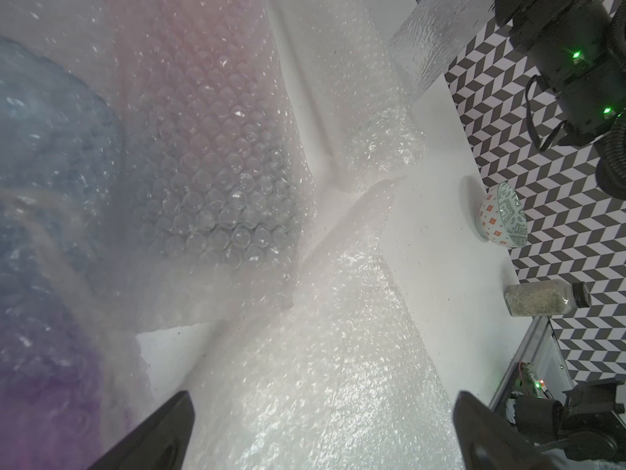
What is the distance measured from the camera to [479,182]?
611 millimetres

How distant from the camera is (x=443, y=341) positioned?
392mm

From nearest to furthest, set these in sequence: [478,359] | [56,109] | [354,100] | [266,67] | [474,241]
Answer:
[56,109], [266,67], [354,100], [478,359], [474,241]

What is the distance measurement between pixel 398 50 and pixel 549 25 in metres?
0.16

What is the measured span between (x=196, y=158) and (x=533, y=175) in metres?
0.72

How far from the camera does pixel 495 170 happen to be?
0.65m

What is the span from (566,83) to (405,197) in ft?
0.65

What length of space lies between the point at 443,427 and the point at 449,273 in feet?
0.68

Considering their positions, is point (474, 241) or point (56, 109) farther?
point (474, 241)

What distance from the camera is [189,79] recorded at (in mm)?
145

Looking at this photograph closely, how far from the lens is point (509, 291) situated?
550mm

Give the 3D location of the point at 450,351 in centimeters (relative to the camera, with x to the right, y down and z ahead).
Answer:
(20.1, 16.2, 39.7)

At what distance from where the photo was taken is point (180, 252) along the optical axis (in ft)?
0.43

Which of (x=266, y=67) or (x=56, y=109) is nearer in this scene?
(x=56, y=109)

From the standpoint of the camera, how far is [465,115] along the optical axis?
2.182 ft

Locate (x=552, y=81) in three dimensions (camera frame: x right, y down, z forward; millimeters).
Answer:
(243, -147, 286)

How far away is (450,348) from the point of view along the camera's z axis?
40.0 centimetres

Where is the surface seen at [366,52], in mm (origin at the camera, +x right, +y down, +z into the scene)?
(52, -170, 270)

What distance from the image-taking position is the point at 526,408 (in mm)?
390

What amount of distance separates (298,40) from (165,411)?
0.35 m

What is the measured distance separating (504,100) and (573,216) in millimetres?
269

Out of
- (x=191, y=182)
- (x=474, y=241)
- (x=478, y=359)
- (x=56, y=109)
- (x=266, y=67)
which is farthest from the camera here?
(x=474, y=241)
